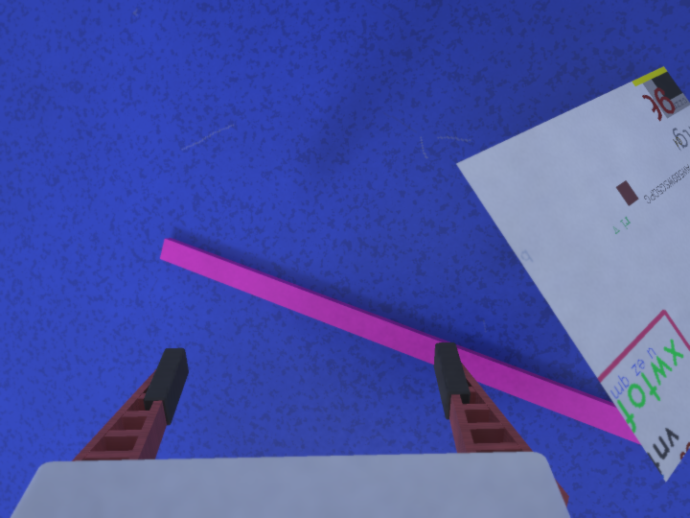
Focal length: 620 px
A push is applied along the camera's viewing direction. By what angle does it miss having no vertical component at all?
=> 71 degrees
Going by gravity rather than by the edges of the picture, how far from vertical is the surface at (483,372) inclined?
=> 90 degrees
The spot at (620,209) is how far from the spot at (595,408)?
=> 0.076 metres
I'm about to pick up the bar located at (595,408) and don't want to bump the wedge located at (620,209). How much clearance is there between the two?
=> 0.011 metres
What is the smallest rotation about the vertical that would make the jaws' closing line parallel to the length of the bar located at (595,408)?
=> 18 degrees
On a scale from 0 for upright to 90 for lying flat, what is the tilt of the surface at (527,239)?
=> 35 degrees
